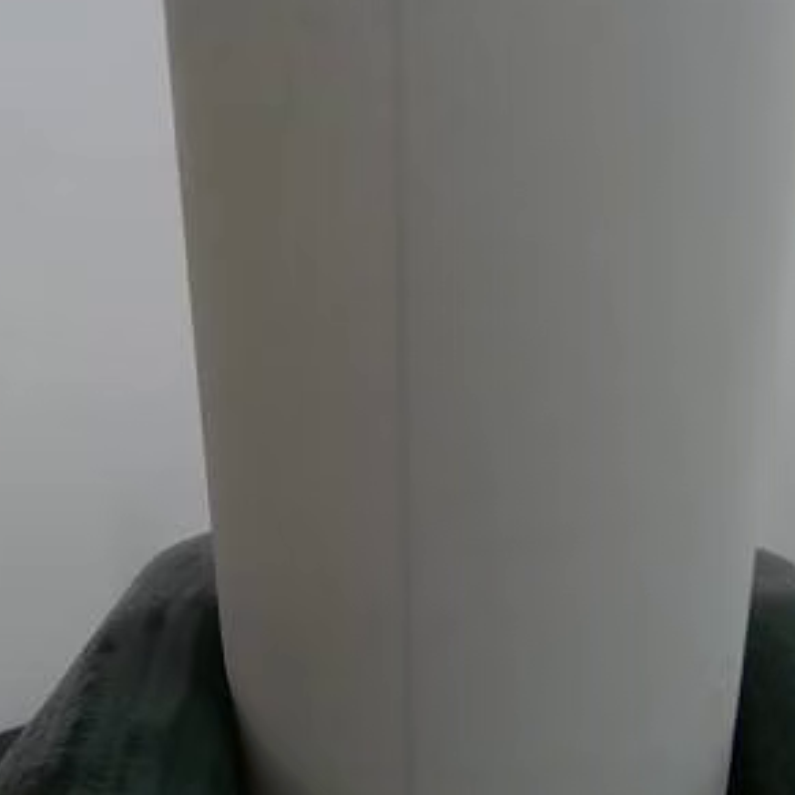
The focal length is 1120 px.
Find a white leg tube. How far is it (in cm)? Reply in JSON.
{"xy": [487, 99], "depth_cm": 5.3}
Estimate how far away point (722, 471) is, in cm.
6.1
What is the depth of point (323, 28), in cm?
5.5
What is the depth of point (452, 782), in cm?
6.2
